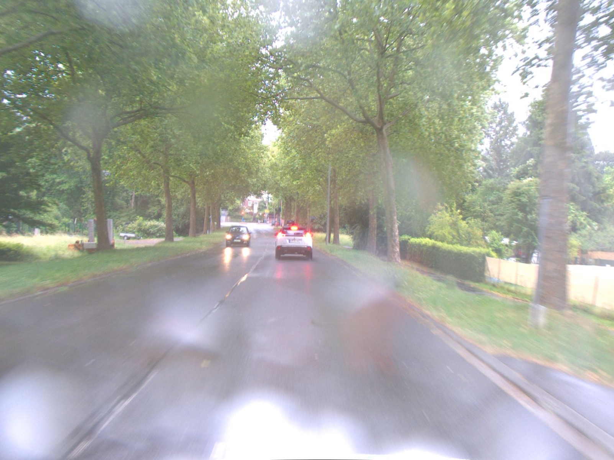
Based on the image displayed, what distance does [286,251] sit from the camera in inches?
1144

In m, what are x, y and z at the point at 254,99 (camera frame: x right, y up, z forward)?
(-2.25, 5.32, 26.52)

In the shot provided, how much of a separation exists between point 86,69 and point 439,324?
11301 mm

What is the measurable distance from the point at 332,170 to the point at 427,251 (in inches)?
488

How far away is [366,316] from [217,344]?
352 centimetres

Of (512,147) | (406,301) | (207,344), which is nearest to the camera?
(207,344)

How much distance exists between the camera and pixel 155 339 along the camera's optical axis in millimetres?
8227

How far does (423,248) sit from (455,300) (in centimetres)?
3823

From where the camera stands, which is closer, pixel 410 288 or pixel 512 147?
pixel 410 288

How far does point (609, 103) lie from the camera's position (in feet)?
45.2

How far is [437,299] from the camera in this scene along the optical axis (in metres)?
11.9

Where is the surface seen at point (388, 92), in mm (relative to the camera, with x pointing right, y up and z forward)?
(3666, 5848, 27585)

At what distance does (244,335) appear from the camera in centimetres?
847

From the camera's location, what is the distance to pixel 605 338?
827cm

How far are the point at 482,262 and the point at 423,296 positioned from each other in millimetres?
23415

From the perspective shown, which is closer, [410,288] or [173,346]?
[173,346]

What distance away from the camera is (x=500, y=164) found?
74.6 m

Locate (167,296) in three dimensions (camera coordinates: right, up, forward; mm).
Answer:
(-2838, -1301, 12698)

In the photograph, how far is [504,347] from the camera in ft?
25.5

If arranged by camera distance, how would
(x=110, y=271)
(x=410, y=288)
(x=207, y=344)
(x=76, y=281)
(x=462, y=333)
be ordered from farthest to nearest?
(x=110, y=271) > (x=76, y=281) > (x=410, y=288) > (x=462, y=333) > (x=207, y=344)

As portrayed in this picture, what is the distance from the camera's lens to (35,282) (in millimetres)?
13344

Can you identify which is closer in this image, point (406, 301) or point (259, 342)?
point (259, 342)

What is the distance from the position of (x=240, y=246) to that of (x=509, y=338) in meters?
39.2
